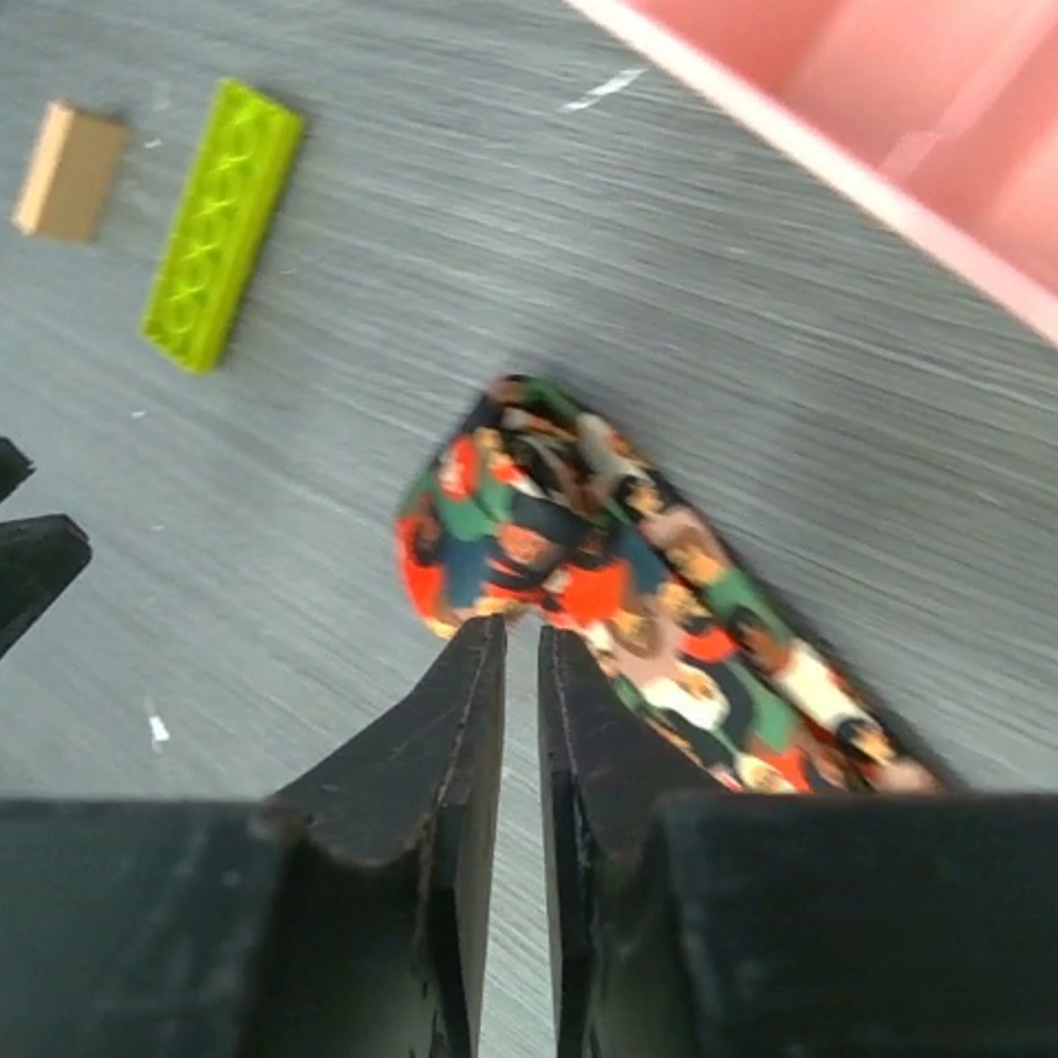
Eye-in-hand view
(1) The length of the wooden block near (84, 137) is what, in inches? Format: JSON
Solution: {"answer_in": 1.9}
